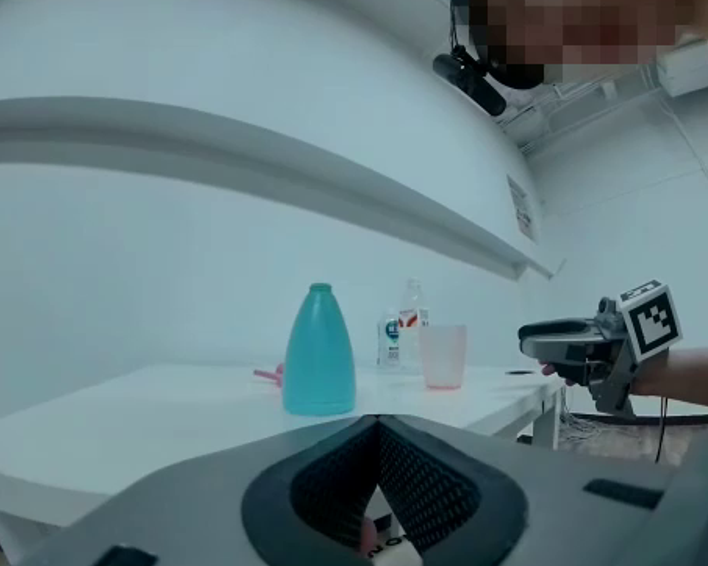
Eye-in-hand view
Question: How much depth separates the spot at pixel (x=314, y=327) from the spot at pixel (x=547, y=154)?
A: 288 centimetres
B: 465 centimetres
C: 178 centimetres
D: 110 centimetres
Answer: C

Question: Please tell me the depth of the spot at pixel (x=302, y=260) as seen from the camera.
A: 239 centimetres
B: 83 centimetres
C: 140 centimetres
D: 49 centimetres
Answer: B

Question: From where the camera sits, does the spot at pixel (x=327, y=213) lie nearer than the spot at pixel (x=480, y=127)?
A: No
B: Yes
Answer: B

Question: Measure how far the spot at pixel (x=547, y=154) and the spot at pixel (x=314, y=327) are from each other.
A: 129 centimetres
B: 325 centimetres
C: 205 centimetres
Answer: B

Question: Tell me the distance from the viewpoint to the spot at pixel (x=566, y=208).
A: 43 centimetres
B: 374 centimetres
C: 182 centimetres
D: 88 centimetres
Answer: C

